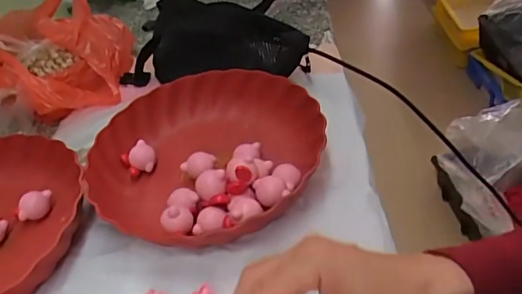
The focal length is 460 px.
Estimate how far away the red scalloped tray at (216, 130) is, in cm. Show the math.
Edges: (86, 156), (321, 155)
Actual span: about 24.7 cm
Span in the image = sqrt((321 - 86)^2 + (156 - 155)^2) = 235 px
Depth = focal length * actual span / span in the image = 460 * 24.7 / 235 = 48.3 cm
